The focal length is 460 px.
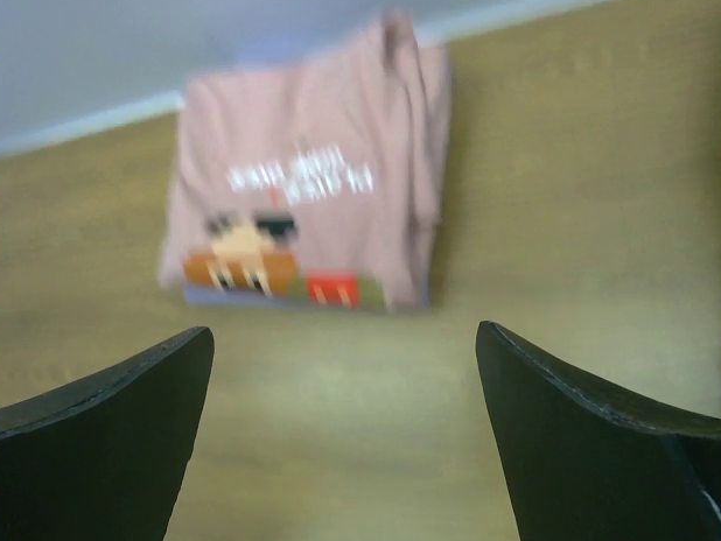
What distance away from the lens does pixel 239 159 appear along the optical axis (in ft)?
1.30

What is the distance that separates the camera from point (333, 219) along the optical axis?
0.35m

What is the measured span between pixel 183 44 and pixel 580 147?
15.50 inches

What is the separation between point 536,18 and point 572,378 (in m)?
0.38

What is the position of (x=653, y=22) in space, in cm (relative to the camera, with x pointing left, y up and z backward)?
(-21.8, 18.4, -34.1)

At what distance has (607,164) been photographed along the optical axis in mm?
332

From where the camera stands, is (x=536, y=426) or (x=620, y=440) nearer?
(x=620, y=440)

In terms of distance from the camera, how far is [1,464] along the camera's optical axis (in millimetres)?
62

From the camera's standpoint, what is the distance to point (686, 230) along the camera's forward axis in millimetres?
305

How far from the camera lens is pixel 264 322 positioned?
410 mm

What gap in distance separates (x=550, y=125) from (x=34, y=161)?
617 mm

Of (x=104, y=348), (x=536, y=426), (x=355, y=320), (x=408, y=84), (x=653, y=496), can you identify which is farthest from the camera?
(x=104, y=348)

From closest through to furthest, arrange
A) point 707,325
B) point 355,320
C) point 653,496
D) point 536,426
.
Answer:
point 653,496 < point 536,426 < point 707,325 < point 355,320

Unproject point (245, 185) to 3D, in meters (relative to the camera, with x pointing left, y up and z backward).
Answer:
(0.096, 0.071, -0.385)

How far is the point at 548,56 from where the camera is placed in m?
0.36

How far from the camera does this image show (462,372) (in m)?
0.34

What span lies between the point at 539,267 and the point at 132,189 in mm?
432

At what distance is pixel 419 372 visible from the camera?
35.1cm

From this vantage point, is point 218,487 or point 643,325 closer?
point 643,325

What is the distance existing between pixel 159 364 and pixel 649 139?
35.2 centimetres

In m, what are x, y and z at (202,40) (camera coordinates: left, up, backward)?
(0.160, 0.233, -0.465)

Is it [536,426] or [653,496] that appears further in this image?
[536,426]

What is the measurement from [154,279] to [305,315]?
0.595 ft
